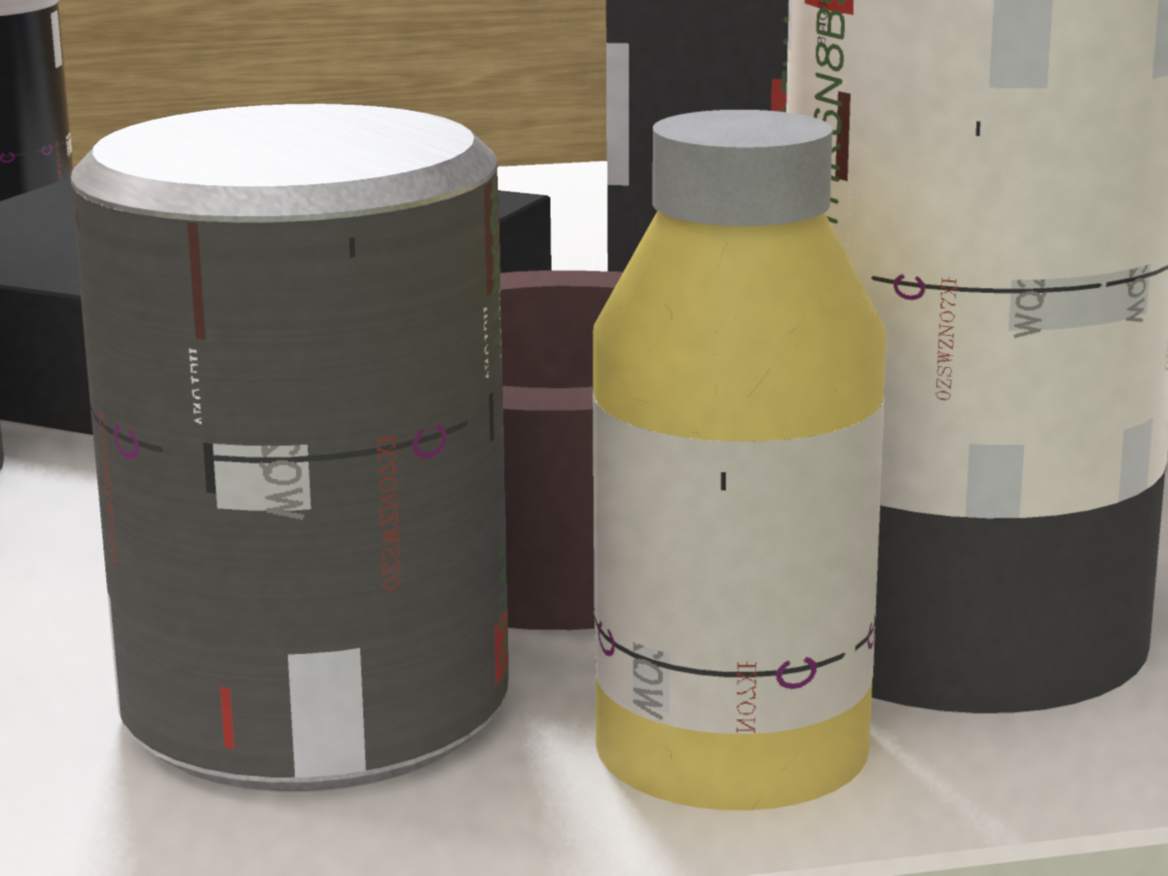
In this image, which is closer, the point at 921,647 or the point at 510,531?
the point at 921,647

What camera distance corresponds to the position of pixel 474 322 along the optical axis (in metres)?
0.380

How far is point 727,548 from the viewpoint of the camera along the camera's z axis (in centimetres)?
36.8

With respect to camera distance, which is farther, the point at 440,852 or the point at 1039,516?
the point at 1039,516

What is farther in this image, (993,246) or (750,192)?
(993,246)

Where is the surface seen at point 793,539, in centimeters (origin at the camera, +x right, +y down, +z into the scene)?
(3.5, 1.7, 36.9)

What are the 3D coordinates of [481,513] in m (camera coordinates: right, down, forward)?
(-0.018, 0.013, 0.392)

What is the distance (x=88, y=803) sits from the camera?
0.389 m

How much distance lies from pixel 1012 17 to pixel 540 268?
29.4cm

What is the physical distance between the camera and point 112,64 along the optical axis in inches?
43.05

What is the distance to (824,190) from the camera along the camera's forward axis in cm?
36.6

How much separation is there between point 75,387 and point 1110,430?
278mm

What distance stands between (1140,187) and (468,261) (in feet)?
0.394

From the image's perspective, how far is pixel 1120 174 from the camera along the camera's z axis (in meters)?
0.387

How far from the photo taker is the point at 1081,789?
0.391 meters

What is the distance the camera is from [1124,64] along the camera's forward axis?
38.0cm
